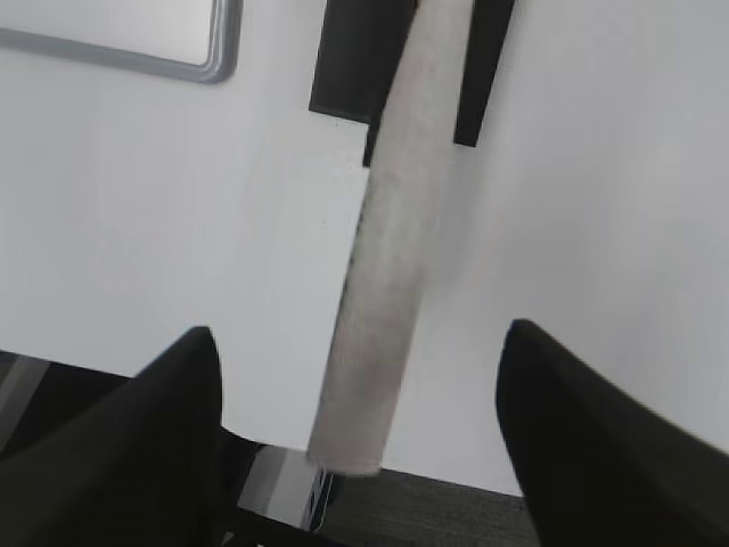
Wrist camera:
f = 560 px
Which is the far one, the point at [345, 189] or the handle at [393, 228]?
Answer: The point at [345, 189] is farther.
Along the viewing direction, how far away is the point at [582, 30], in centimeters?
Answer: The depth is 24.6 centimeters.
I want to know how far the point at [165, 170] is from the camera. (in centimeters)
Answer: Estimated at 27.3 centimeters.
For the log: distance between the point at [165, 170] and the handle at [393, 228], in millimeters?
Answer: Close to 183 millimeters.
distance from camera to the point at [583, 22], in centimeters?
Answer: 24.5 centimeters from the camera.
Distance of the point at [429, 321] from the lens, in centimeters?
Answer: Approximately 29.3 centimeters.
